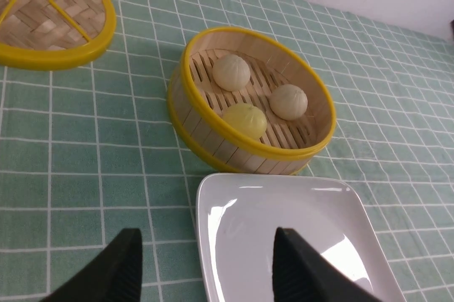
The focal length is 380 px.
Operator: Using the woven lid as the anchor, which vertical direction in the image is the basket @ (x=278, y=154)? Answer up or down.
Robot: Down.
Operator: Which direction on screen, down or up, brings the green checked cloth @ (x=60, y=165) to the woven lid?
Robot: Up.
Operator: Is the woven lid positioned on the right or on the left of the basket @ (x=278, y=154), as seen in the image?
Robot: Left.
